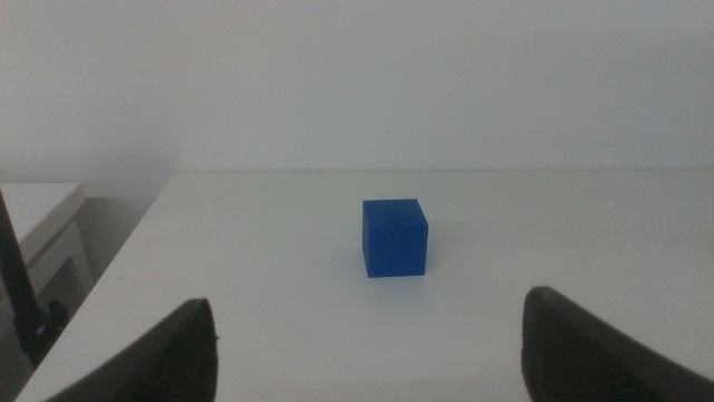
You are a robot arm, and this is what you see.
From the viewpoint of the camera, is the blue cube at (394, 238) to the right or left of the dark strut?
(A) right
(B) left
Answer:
A
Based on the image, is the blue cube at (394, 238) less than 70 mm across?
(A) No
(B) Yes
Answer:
B
